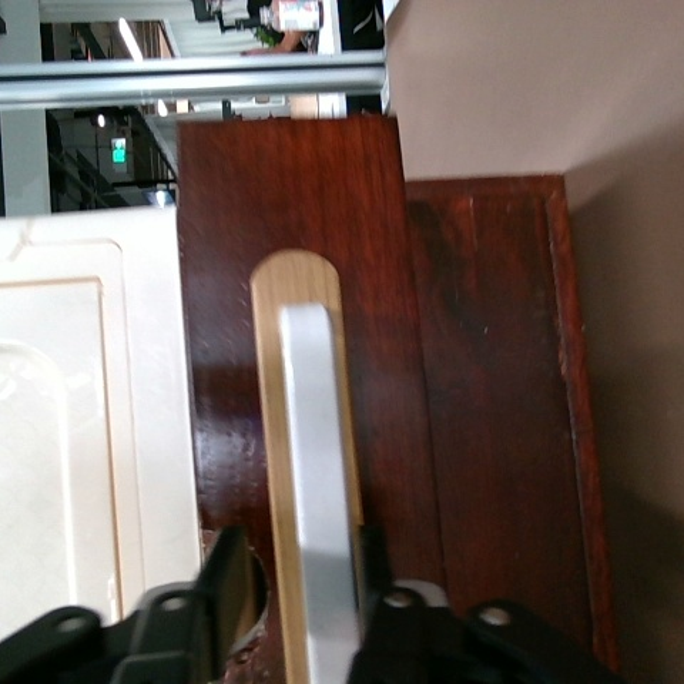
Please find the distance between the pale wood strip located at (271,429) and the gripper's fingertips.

30 mm

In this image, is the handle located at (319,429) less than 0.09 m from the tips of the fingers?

yep

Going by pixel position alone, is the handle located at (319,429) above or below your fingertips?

above

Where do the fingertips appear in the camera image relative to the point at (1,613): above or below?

above

